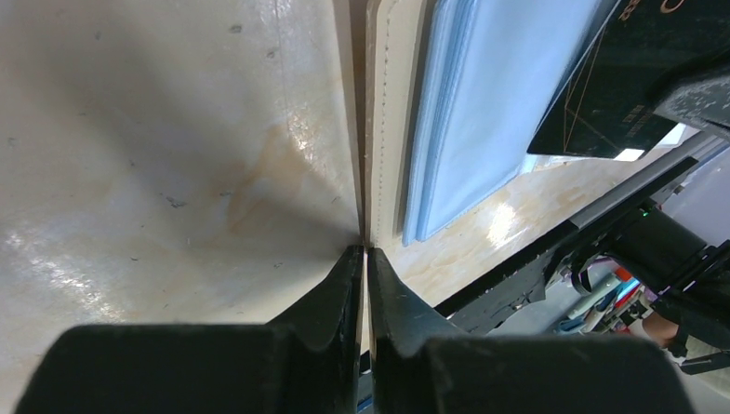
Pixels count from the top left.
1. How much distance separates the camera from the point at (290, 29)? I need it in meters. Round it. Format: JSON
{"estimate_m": 0.08}
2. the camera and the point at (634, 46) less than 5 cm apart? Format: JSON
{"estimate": false}
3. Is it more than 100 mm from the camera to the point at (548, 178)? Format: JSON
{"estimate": true}
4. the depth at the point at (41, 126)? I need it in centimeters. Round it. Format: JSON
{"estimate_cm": 6}
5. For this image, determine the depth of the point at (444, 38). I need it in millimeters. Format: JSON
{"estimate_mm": 89}
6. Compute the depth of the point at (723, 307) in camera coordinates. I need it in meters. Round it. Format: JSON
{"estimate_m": 0.31}
